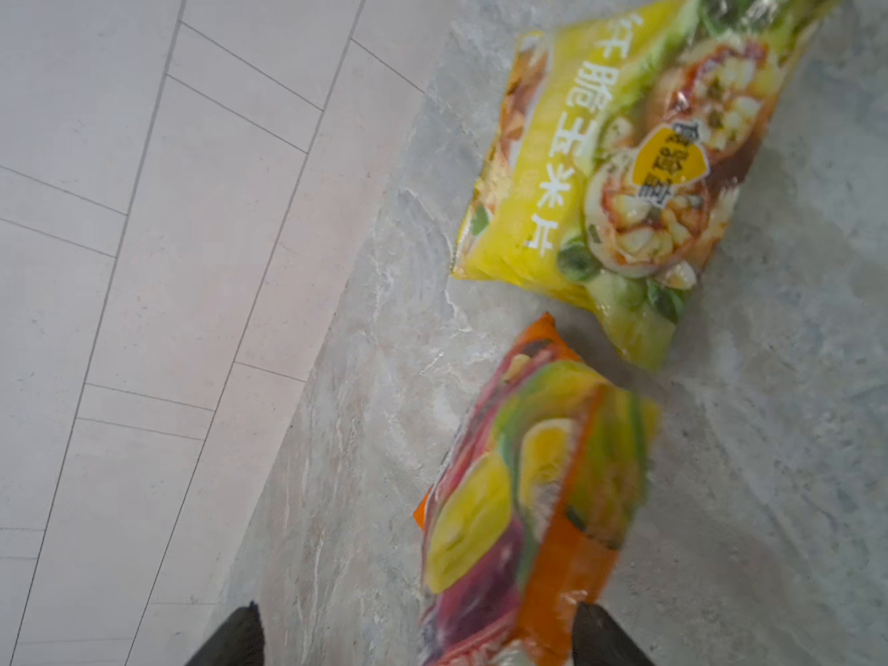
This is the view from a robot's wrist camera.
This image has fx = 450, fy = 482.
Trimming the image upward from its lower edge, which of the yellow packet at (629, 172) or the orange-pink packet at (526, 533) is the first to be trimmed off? the orange-pink packet
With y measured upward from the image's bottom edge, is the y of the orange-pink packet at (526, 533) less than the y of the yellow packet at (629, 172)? yes
